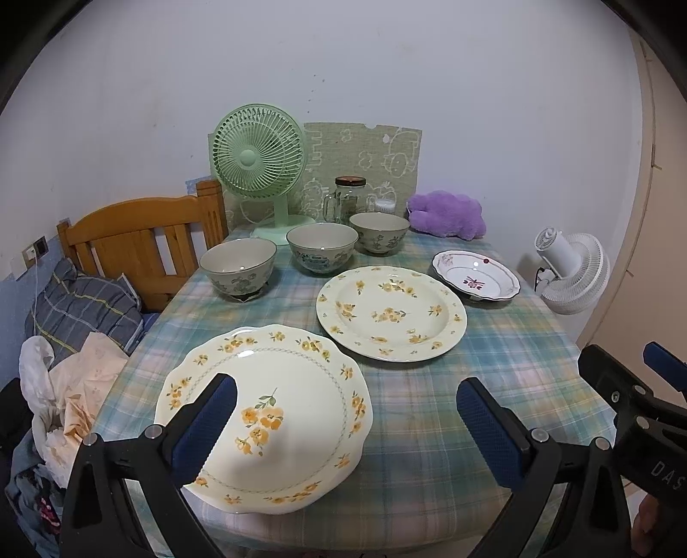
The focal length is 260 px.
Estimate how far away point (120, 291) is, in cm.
71.6
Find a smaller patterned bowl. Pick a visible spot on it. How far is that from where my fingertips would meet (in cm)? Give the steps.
Where the fingertips would meet: at (345, 367), depth ≈ 13.1 cm
Smaller patterned bowl: at (380, 231), depth ≈ 48.2 cm
Forward = object depth - fingertip depth = 48.2 - 13.1 = 35.1 cm
Right of the fingertips ≈ 6.5 cm
Down from the fingertips ≈ -16.2 cm
Total distance = √(forward² + right² + down²) = √(35.1² + 6.5² + (-16.2)²) = 39.2 cm
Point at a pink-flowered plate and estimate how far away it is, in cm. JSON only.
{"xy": [478, 276], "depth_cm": 48.3}
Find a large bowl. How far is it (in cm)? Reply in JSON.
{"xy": [253, 254], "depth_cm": 43.0}
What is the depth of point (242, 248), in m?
0.430
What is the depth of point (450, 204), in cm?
62.4
